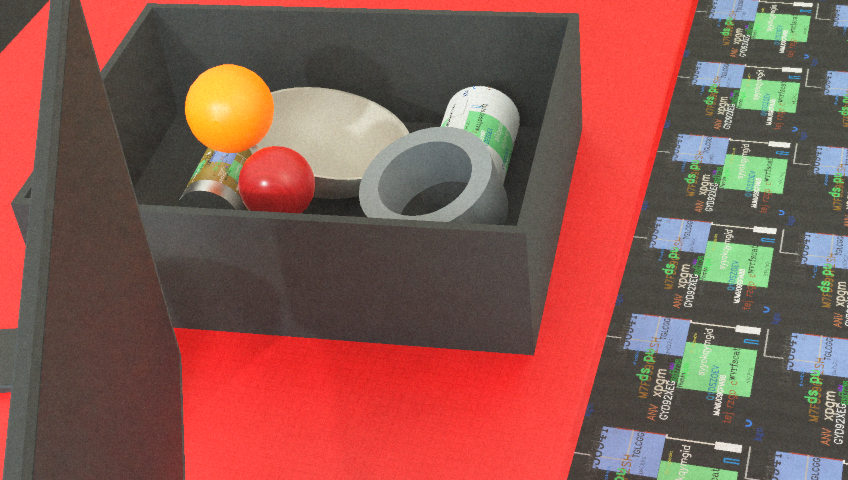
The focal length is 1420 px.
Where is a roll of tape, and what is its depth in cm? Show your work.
Location: (430, 168)
Endpoints: (366, 169), (499, 177)
Apparent size = √((499 − 366)² + (177 − 169)²) = 133 px
Physical size ≈ 10.8 cm
Distance = focal length × physical size / apparent size = 1420 × 10.8 / 133 = 115.3 cm
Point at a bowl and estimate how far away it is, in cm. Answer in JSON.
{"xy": [331, 135], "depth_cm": 129.2}
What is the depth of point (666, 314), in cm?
212.5
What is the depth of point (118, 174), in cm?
84.7
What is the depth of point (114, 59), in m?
1.243
